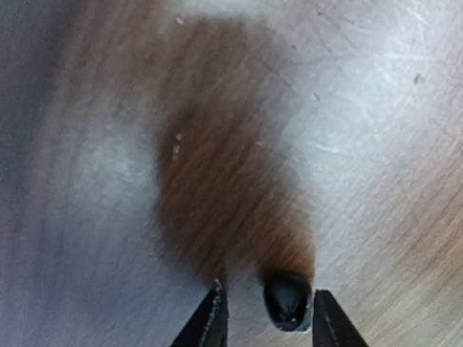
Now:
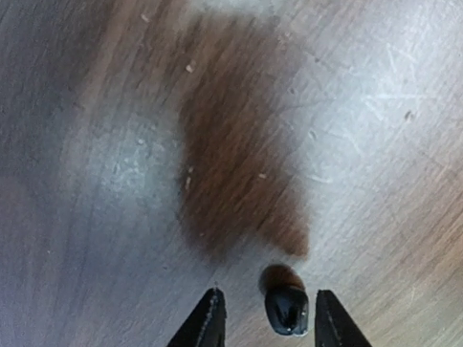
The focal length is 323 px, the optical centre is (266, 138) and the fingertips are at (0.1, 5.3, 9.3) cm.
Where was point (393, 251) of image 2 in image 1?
[404, 234]
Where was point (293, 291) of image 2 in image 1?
[294, 281]
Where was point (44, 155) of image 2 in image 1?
[18, 123]
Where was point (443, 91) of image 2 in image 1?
[452, 54]
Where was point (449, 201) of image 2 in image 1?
[461, 177]
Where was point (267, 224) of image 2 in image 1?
[265, 201]
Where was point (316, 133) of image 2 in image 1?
[319, 94]
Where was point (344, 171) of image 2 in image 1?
[351, 140]
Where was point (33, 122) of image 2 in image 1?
[6, 88]
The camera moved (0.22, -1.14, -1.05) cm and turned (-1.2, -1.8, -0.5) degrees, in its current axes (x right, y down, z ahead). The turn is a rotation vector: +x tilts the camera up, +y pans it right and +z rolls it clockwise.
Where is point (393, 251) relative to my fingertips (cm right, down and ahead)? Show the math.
Match in image 1: (404, 234)
Lens distortion: too large to triangulate
Depth ≈ 11.0 cm
Right of the camera ≈ 4.8 cm
Down from the camera ≈ 4.3 cm
Offset = (right, down, depth) − fingertips = (4.8, 4.3, 11.0) − (0.1, 5.3, 9.3) = (4.7, -1.0, 1.7) cm
Between the fingers? no
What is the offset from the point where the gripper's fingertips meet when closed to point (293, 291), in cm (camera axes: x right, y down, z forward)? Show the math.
Match in image 1: (294, 281)
Lens distortion: too large to triangulate
Depth ≈ 10.4 cm
Right of the camera ≈ 0.9 cm
Down from the camera ≈ 5.4 cm
Offset = (right, down, depth) − fingertips = (0.9, 5.4, 10.4) − (0.1, 5.3, 9.3) = (0.8, 0.1, 1.1) cm
Between the fingers? maybe
